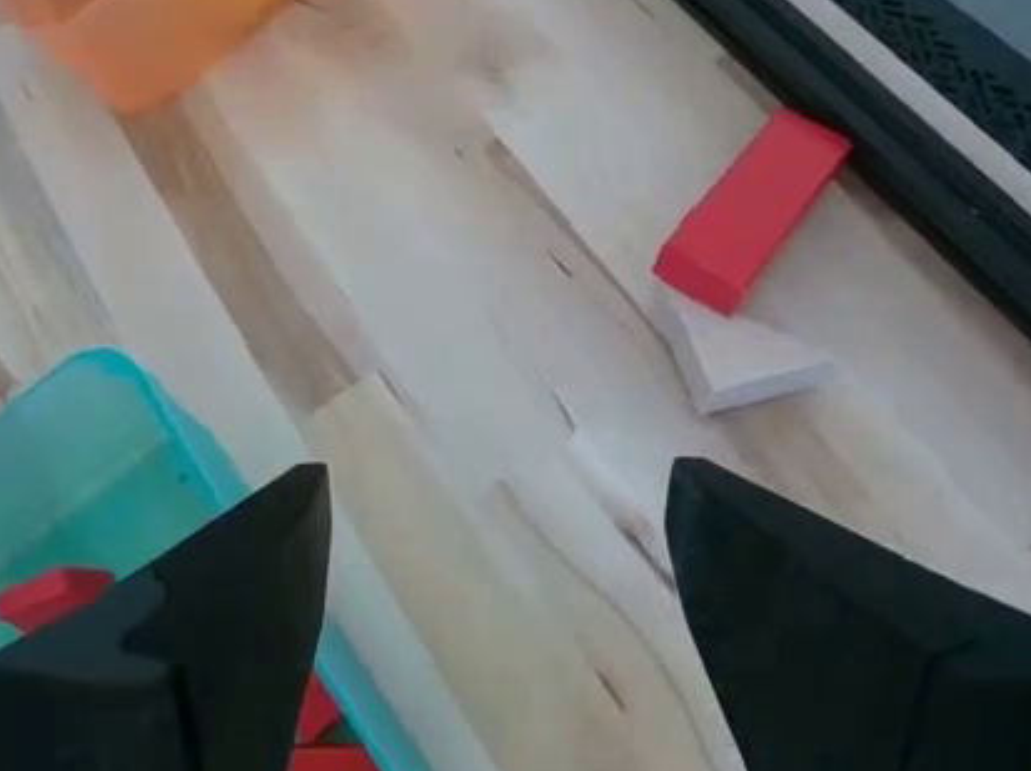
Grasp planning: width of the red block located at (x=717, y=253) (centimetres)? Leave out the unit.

3

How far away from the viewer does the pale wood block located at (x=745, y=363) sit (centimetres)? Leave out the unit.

25

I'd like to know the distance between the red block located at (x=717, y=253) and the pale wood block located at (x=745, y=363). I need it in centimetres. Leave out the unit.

4

